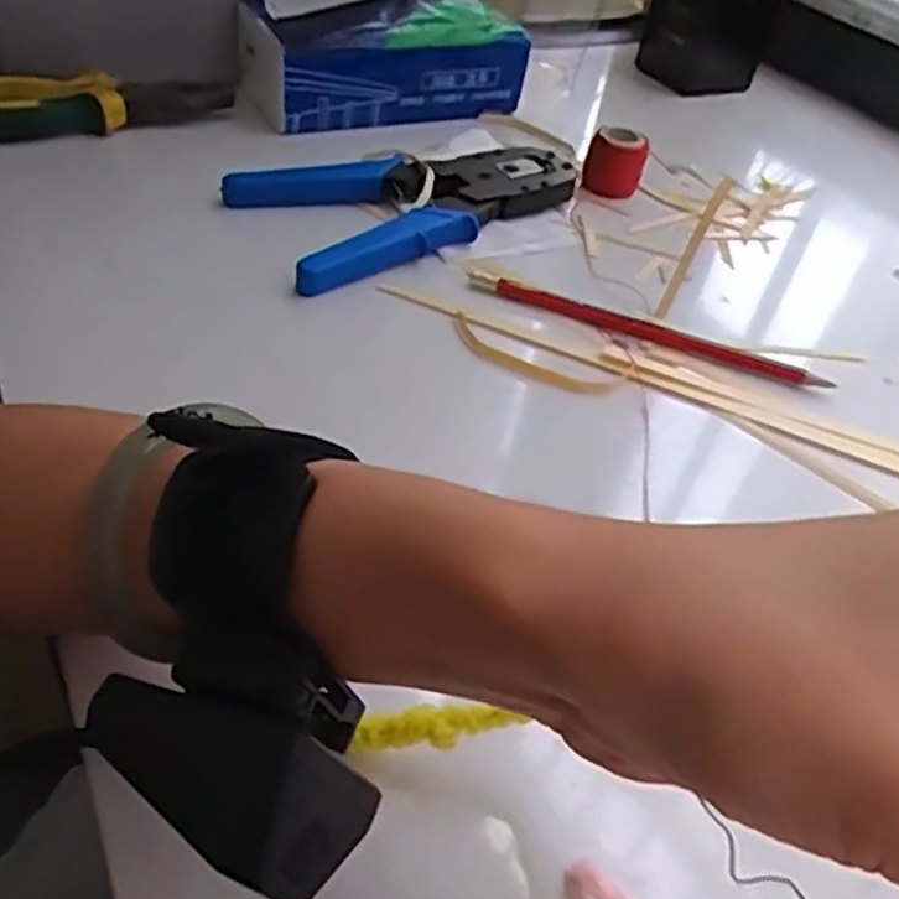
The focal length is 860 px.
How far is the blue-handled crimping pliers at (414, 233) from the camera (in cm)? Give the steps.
Edges: (224, 206), (575, 164)
Physical size parallel to the image plane ≈ 19.7 cm
Apparent size = √((575 − 224)² + (206 − 164)²) = 354 px
Distance from the camera = focal length × physical size / apparent size = 860 × 19.7 / 354 = 47.9 cm
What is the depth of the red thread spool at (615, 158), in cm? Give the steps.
Edges: (626, 128), (603, 198)
Physical size parallel to the image plane ≈ 4.5 cm
Apparent size = √((626 − 603)² + (198 − 128)²) = 74 px
Distance from the camera = focal length × physical size / apparent size = 860 × 4.5 / 74 = 52.3 cm
